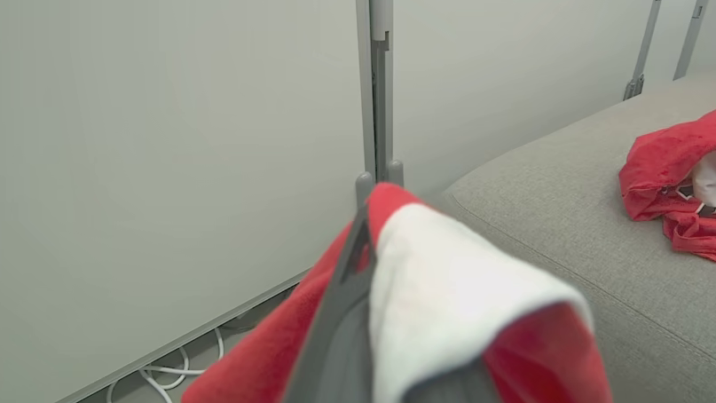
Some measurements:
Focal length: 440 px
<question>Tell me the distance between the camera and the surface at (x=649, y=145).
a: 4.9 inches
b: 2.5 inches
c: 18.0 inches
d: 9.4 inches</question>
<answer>c: 18.0 inches</answer>
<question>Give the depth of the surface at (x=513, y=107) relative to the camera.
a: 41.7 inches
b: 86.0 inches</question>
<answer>a: 41.7 inches</answer>
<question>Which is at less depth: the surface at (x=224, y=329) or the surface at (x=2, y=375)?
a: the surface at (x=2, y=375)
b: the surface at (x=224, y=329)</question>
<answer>a: the surface at (x=2, y=375)</answer>
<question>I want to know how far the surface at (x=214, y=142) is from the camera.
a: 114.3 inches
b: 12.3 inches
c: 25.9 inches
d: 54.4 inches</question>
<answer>c: 25.9 inches</answer>
